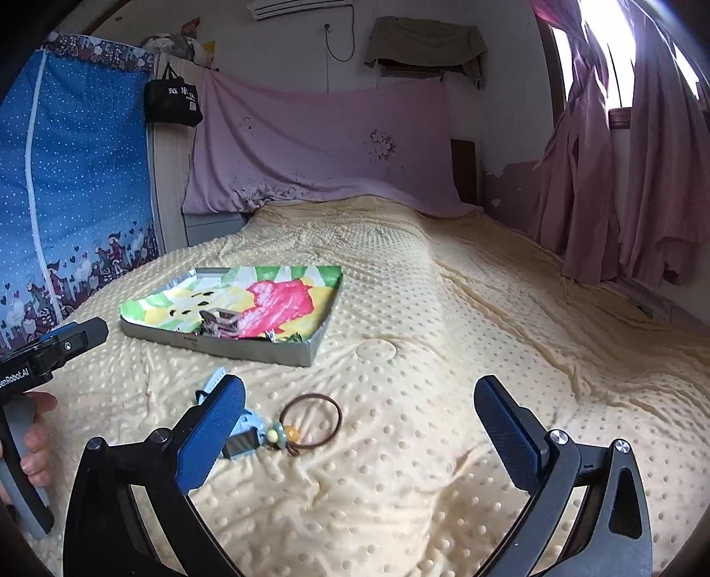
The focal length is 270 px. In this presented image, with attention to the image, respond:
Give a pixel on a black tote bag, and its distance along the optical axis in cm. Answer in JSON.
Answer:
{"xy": [173, 104], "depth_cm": 88.8}

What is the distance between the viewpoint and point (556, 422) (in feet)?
0.784

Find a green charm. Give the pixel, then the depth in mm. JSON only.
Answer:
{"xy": [310, 421], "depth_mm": 233}

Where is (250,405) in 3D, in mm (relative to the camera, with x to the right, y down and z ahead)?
(-107, 105, 243)

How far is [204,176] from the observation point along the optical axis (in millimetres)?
1370

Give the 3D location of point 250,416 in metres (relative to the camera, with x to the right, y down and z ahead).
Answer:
(-0.092, 0.101, 0.207)

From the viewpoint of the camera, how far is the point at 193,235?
1.446m

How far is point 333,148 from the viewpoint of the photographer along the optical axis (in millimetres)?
1550

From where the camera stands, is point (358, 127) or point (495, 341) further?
point (358, 127)

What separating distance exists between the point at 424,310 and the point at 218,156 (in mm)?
1633

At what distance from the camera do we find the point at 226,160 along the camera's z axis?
1400 millimetres

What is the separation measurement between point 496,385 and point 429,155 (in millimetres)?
1794

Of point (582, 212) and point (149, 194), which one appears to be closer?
point (582, 212)

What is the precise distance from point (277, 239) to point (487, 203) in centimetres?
138.4

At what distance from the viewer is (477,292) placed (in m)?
0.614

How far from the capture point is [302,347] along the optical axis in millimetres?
290

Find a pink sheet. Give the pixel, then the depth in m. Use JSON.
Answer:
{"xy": [319, 155], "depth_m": 1.540}

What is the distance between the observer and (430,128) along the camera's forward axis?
1.492m

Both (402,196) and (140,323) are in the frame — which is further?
(402,196)

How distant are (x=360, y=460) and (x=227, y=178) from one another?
164.0 cm
